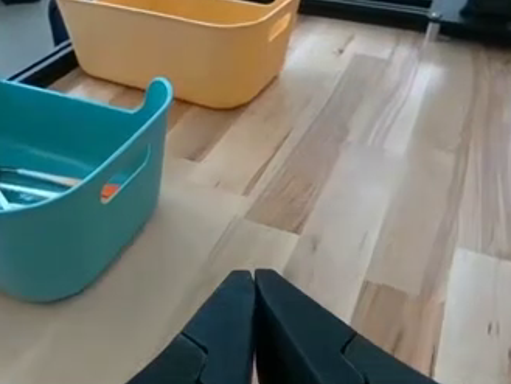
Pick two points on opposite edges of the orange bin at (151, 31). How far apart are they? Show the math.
Real span ~ 19.4 cm
Edge pixels: (63, 15), (286, 48)
Apparent span = sqrt((286 - 63)**2 + (48 - 15)**2) = 225 px
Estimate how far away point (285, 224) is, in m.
0.314
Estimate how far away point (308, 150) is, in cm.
37.8
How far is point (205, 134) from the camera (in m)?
0.395
